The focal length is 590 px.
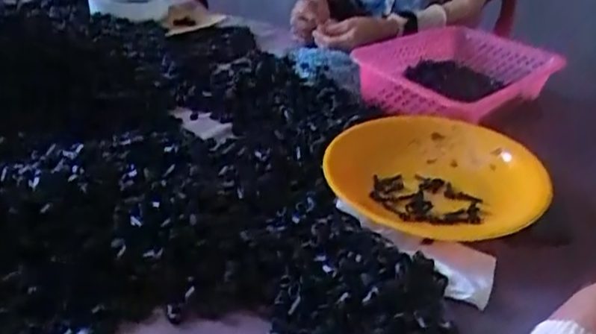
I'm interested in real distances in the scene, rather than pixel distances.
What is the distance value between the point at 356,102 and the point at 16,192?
486 mm

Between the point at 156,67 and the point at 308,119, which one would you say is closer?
the point at 308,119

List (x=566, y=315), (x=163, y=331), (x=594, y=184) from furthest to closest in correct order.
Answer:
(x=594, y=184)
(x=163, y=331)
(x=566, y=315)

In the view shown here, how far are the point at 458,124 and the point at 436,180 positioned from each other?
11.6cm

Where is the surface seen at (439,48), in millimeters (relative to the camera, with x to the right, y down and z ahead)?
(238, -200, 996)

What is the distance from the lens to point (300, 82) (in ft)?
2.80

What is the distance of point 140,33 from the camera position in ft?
3.29

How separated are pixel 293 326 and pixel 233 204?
156mm

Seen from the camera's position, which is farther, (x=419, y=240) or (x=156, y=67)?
(x=156, y=67)

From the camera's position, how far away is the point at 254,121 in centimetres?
82.7

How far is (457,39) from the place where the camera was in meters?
1.03

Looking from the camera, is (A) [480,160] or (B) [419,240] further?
(A) [480,160]

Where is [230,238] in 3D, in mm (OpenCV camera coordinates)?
(-64, 67, 560)

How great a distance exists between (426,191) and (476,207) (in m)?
0.06

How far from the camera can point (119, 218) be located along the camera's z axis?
0.54 metres

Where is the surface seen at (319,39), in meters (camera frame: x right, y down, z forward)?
(0.038, -0.228, 1.061)

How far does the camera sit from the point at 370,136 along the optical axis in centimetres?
73.9

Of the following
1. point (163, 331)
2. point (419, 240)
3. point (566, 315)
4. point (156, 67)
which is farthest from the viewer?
point (156, 67)

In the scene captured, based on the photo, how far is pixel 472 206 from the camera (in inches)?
25.99

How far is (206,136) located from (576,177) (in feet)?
1.53

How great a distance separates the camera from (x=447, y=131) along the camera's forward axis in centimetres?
77.4

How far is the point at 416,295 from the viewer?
1.693 feet
